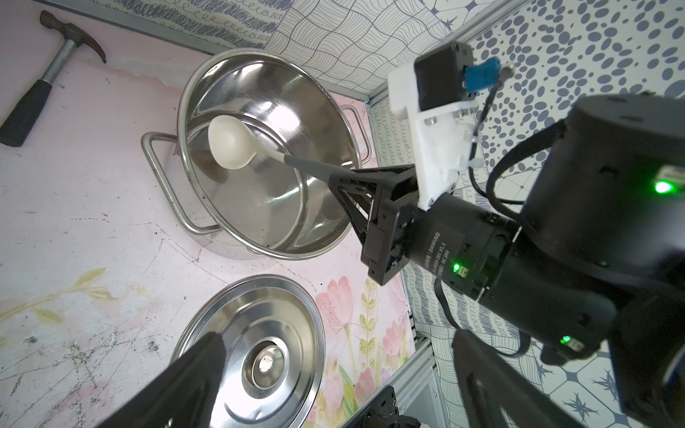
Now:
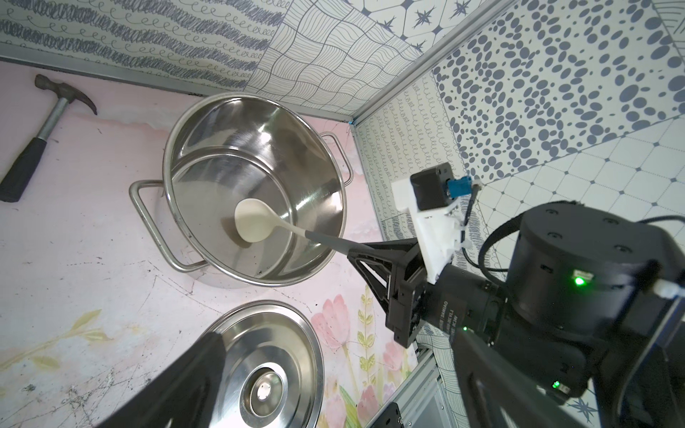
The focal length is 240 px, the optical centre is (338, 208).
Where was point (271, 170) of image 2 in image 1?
[284, 142]
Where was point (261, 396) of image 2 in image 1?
[263, 368]
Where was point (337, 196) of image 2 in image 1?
hidden
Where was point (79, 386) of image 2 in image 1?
[82, 342]
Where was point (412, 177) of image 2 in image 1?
moved
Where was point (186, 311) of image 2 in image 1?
[192, 278]
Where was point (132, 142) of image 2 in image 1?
[142, 97]
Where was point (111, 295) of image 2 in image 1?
[116, 254]
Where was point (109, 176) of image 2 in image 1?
[117, 130]
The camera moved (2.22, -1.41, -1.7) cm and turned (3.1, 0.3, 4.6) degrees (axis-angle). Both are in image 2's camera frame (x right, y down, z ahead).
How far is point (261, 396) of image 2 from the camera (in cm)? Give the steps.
Match in image 1: (263, 368)
Lens distortion: small, but non-square pixels can throw off triangulation
Depth ≈ 38.4 cm
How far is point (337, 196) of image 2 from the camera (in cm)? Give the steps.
Match in image 1: hidden, so can't triangulate
Depth ≈ 43.3 cm
